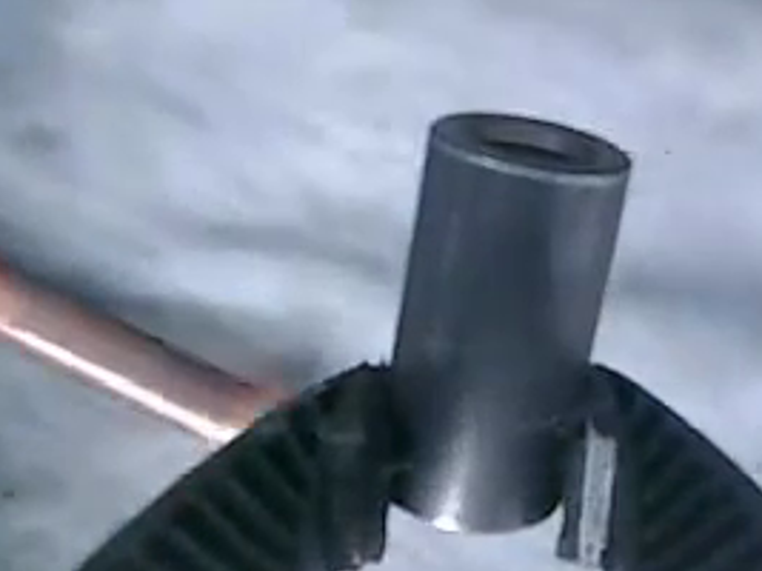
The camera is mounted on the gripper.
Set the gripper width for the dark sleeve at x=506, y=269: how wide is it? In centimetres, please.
1.7 centimetres
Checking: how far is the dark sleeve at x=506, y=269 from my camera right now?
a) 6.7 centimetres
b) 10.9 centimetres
b
